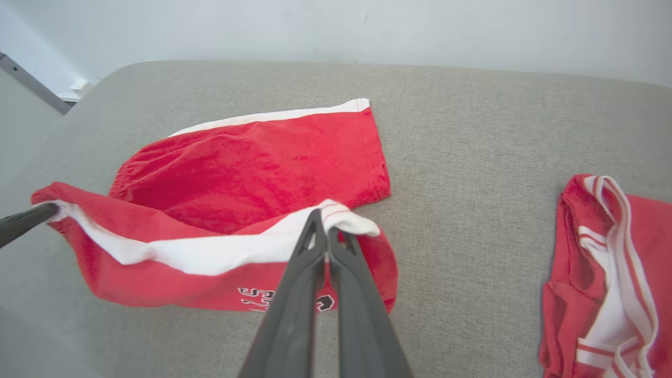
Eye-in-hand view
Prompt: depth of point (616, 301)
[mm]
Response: 172

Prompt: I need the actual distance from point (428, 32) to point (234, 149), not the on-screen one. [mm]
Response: 418

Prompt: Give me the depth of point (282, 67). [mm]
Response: 416

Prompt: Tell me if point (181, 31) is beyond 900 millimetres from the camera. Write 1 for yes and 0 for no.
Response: 0

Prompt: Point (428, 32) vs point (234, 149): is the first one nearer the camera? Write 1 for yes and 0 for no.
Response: 0

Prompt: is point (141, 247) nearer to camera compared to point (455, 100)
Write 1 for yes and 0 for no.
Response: 1

